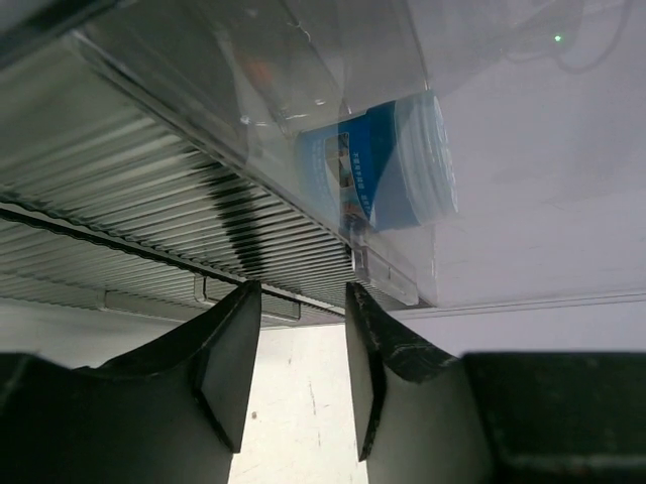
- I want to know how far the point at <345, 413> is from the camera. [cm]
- 49.2 cm
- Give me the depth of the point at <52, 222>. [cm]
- 9.4 cm
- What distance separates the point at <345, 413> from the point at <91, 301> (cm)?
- 38.7 cm
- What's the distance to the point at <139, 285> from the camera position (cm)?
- 15.5 cm
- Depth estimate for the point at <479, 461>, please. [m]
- 0.032 m
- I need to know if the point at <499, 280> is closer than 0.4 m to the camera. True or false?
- false
